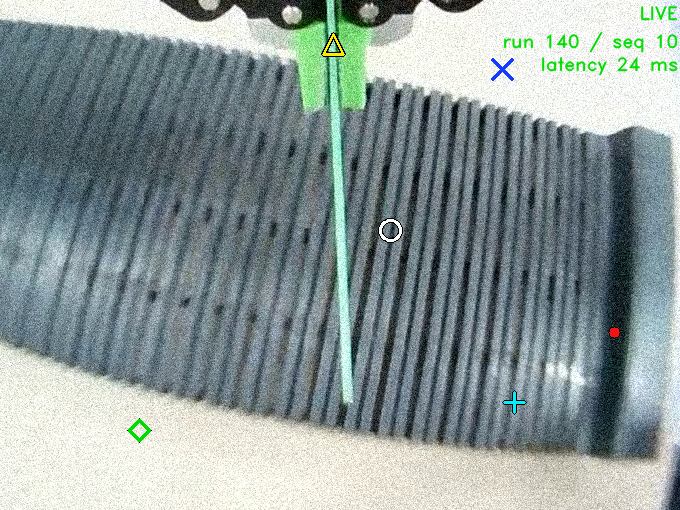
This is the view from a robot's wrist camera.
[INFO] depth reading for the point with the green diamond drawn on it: 23.4 centimeters
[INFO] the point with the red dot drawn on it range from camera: 23.9 centimeters
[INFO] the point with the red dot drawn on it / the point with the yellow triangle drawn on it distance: 21.1 centimeters
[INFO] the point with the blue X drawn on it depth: 27.5 centimeters
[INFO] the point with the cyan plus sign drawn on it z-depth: 23.4 centimeters
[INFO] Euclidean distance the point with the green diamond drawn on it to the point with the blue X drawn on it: 27.7 centimeters
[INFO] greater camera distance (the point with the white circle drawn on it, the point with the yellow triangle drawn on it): the point with the white circle drawn on it
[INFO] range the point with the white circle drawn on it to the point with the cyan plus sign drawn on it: 10.3 centimeters
